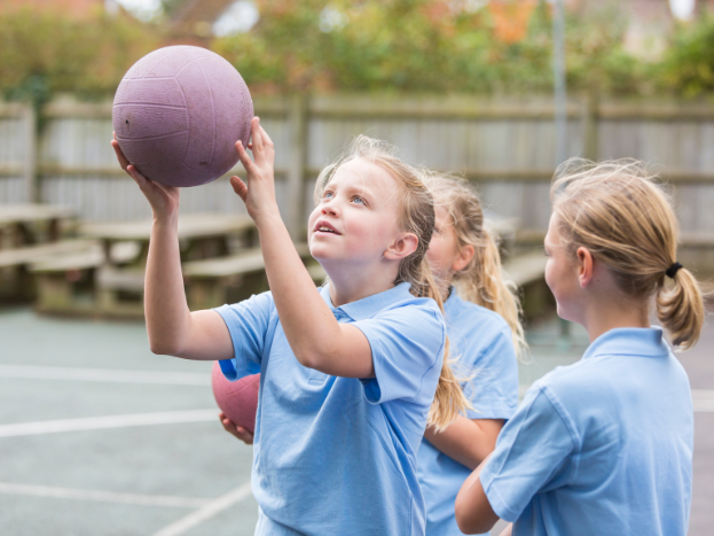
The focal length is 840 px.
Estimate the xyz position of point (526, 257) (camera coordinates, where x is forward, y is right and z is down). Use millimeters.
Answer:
(11364, 2307, -140)

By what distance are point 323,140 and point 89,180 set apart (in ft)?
12.1

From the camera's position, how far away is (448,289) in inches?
94.5

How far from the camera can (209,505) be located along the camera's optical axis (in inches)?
159

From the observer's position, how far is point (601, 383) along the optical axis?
1546mm

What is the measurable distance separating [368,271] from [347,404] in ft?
0.98

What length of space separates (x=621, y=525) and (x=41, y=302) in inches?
371

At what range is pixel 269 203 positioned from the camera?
1619 millimetres

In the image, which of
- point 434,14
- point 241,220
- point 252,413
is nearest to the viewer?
point 252,413

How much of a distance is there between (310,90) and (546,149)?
4.17m

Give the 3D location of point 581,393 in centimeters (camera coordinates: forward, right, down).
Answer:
(153, 41, 23)

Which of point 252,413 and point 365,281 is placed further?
point 252,413

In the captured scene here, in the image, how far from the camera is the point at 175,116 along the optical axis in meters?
1.73

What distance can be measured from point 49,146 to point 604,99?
27.1 feet

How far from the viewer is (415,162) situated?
1219 cm

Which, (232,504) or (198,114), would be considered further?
(232,504)

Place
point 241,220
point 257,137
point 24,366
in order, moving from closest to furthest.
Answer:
point 257,137 < point 24,366 < point 241,220

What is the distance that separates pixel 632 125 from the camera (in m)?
11.7

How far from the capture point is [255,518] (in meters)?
3.88

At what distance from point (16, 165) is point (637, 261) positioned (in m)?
12.8

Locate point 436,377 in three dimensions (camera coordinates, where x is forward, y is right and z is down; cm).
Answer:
(182, 17, 24)

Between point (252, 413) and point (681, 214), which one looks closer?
point (252, 413)

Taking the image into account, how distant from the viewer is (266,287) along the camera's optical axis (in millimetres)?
10300
